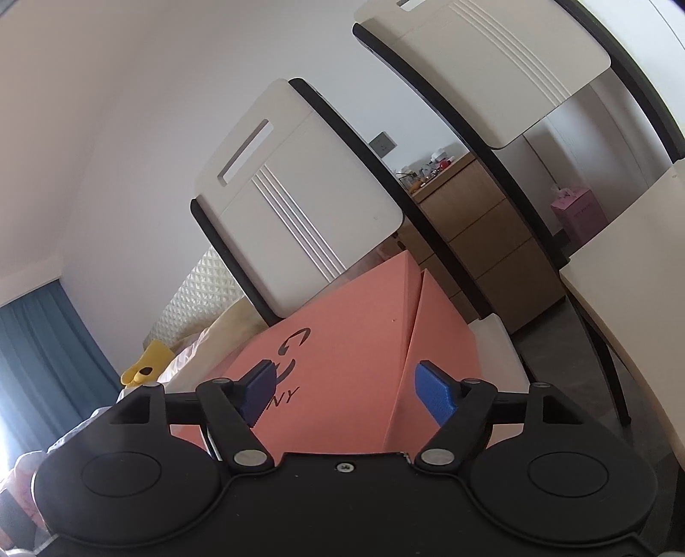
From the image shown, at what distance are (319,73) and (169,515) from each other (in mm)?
1470

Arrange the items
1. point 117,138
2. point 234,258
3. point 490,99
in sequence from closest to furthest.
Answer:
1. point 490,99
2. point 234,258
3. point 117,138

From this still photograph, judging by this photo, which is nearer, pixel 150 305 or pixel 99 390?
pixel 150 305

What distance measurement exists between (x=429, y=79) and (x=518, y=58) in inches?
5.52

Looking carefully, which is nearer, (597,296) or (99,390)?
(597,296)

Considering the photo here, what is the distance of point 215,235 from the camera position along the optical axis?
1.816 feet

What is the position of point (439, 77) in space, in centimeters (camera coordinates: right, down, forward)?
(12.9, -29.1, 36.2)

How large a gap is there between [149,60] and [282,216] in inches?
72.91

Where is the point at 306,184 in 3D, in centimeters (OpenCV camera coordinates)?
(-6.2, -15.6, 47.0)

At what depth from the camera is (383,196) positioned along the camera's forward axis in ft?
1.433

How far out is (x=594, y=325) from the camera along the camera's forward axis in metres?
0.273

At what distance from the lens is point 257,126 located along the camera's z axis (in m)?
0.474

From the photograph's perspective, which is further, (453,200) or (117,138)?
(117,138)

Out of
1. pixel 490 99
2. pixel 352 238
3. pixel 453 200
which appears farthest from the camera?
pixel 453 200

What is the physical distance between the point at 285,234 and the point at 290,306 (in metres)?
0.124

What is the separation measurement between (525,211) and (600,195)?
26.25 inches

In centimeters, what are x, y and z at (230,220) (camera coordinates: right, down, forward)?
(-20.9, -11.9, 53.7)

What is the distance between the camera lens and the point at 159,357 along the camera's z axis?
1.311 m

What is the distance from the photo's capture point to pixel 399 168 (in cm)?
121.9

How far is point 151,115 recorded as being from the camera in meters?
1.403

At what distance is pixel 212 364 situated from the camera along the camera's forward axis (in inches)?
19.66

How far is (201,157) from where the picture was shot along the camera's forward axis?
4.630 feet

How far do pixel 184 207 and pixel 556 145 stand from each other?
171.9 centimetres
